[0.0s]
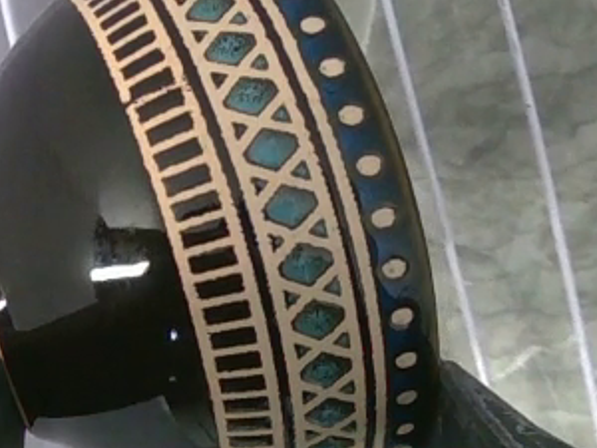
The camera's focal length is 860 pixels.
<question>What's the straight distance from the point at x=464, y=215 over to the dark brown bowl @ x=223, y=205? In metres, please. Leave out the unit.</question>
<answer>0.164</answer>
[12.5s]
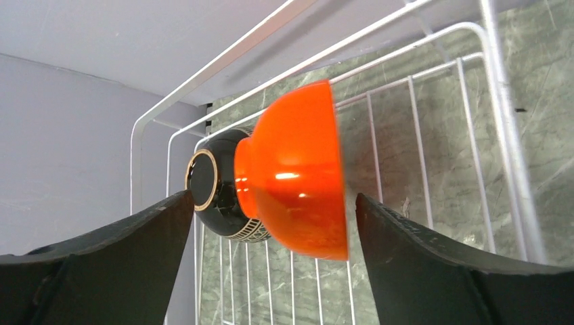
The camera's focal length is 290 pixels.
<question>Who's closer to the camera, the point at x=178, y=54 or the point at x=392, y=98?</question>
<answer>point at x=392, y=98</answer>
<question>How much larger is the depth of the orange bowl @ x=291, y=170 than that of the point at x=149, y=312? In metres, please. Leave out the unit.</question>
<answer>0.029</answer>
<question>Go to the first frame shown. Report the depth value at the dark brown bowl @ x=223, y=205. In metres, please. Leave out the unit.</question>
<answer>0.113</answer>
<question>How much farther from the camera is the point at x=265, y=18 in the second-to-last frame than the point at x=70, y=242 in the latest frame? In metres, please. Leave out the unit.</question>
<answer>0.037</answer>
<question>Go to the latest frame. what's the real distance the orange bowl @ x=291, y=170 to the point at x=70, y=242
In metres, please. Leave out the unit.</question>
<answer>0.083</answer>
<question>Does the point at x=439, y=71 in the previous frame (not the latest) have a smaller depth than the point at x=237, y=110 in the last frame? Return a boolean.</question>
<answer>true</answer>
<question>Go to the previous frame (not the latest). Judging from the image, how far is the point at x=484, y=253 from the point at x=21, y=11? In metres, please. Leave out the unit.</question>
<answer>0.232</answer>
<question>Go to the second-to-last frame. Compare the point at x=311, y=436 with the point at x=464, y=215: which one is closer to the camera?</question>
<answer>point at x=311, y=436</answer>
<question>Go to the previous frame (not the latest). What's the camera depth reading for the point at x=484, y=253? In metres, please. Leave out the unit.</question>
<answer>0.263</answer>
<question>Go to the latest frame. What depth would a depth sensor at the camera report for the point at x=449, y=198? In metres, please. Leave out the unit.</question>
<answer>0.188</answer>
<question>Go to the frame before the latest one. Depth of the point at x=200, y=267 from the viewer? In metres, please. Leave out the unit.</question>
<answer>0.113</answer>
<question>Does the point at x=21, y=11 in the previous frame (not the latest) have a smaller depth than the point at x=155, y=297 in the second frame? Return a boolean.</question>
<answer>false</answer>
